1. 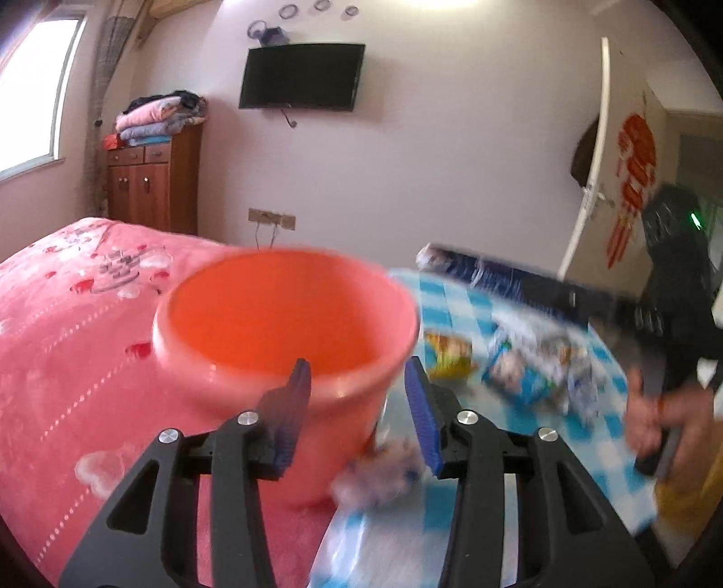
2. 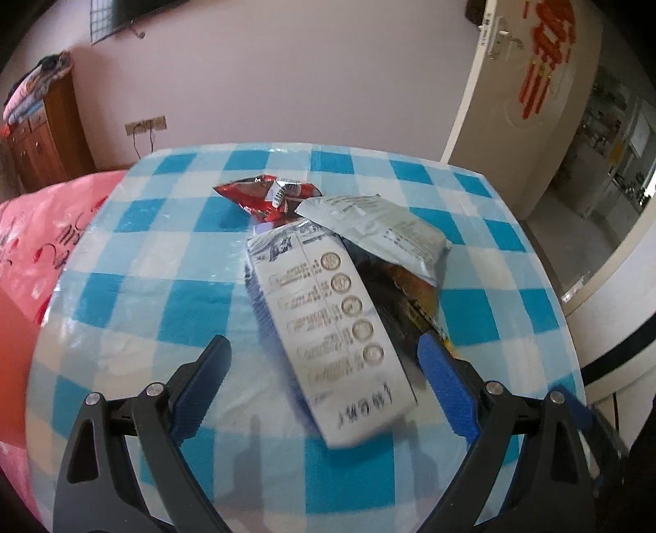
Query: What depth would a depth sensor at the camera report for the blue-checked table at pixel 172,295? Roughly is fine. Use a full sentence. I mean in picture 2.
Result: The camera is separated from the blue-checked table at pixel 172,295 by 18 cm.
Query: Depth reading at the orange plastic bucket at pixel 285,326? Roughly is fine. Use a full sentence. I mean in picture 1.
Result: Along the camera's viewing axis, the orange plastic bucket at pixel 285,326 is 32 cm out.
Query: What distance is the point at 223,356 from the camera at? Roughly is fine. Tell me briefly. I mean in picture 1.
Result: The point at 223,356 sits 26 cm from the camera.
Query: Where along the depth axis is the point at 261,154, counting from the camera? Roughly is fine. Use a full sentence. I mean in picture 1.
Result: The z-distance from the camera to the point at 261,154 is 151 cm.
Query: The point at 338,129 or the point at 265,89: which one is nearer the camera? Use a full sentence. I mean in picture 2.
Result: Looking at the point at 338,129 and the point at 265,89, the camera sits closer to the point at 265,89.
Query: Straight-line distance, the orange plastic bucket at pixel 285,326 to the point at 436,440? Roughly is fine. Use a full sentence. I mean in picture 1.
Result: The direct distance between the orange plastic bucket at pixel 285,326 and the point at 436,440 works out to 28 cm.
